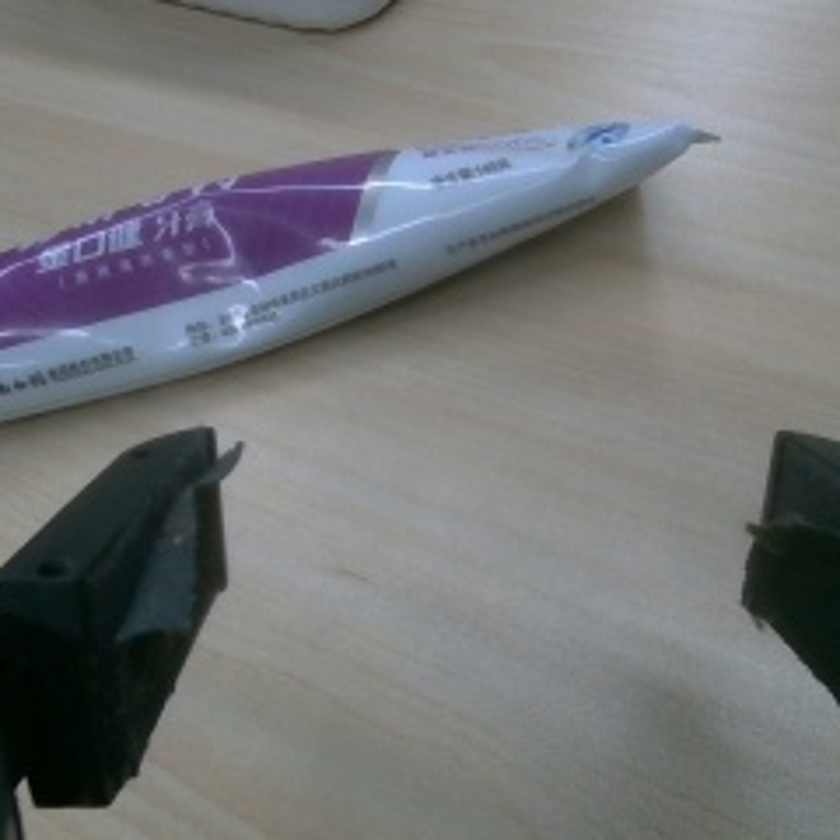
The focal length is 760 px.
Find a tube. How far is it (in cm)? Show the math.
Location: (187, 271)
Endpoints: (207, 186), (256, 350)
Apparent size = √((256 − 207)² + (350 − 186)²) = 171 px
Actual size ≈ 3.5 cm
Depth = focal length × actual size / apparent size = 760 × 3.5 / 171 = 15.6 cm
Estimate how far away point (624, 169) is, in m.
0.153
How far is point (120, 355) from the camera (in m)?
0.154
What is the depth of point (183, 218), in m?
0.155
